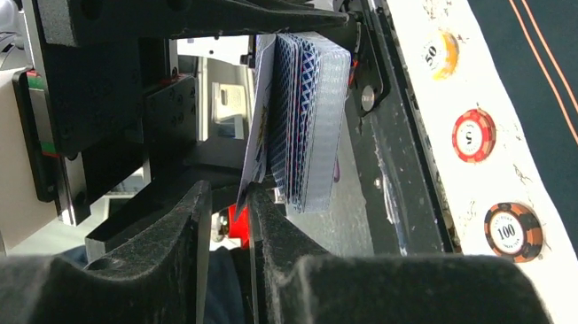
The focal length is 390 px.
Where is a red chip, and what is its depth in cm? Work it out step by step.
Pixel: (473, 135)
Opposite edges: (473, 109), (473, 162)
Size in pixels = 162 - 109 = 53 px
Actual size ≈ 4.1 cm
Distance = focal length × actual size / size in pixels = 390 × 4.1 / 53 = 30.2 cm
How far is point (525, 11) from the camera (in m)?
0.250
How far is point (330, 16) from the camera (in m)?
0.164
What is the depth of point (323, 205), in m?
0.140
